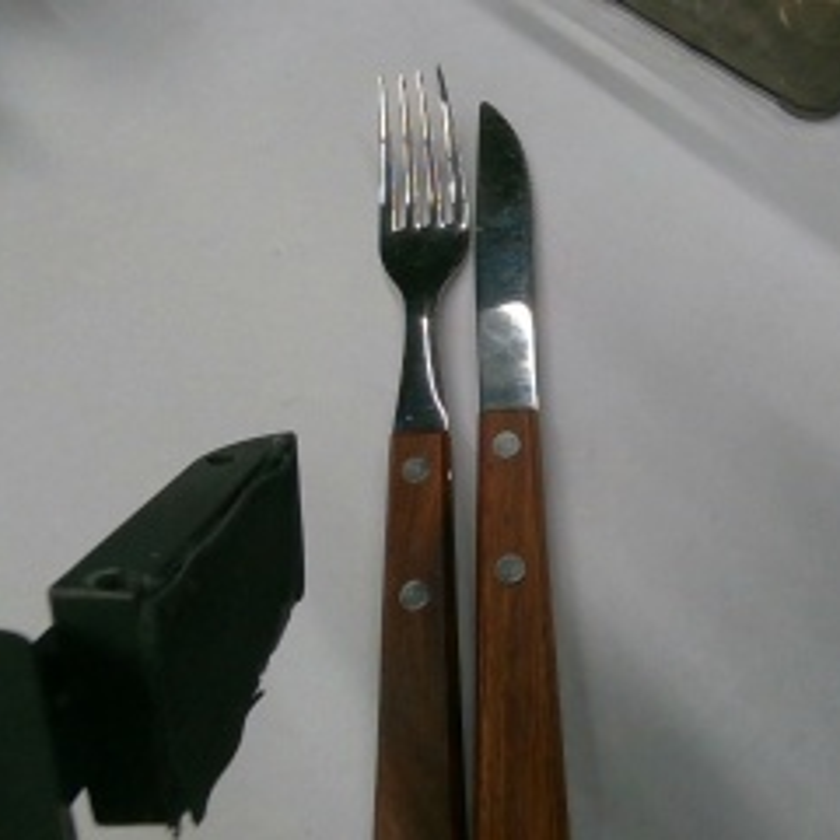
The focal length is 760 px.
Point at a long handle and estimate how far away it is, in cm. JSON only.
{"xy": [516, 764], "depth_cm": 12.9}
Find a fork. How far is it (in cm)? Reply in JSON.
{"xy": [425, 197], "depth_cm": 20.7}
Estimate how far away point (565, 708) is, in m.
0.143
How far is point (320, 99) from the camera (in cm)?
23.3
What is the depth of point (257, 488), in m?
0.080
